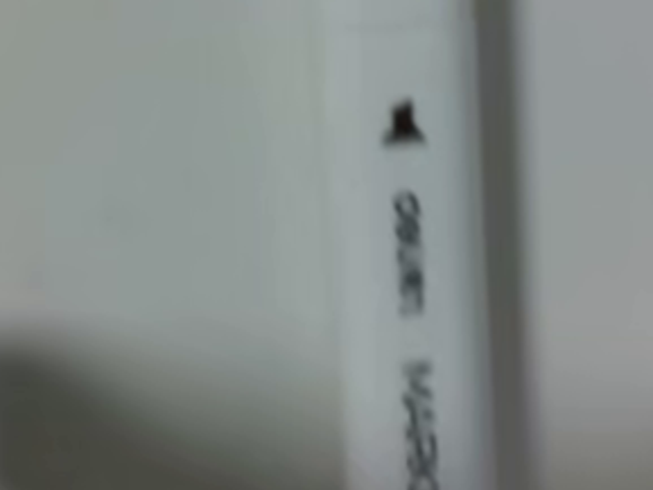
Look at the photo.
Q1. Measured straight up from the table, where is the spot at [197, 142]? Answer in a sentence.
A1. Relative to the table, the height of the spot at [197, 142] is 0.0 centimeters.

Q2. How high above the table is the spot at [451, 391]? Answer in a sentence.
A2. The spot at [451, 391] is 1.6 centimeters above the table.

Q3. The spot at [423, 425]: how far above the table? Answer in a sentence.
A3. Relative to the table, the height of the spot at [423, 425] is 1.6 centimeters.

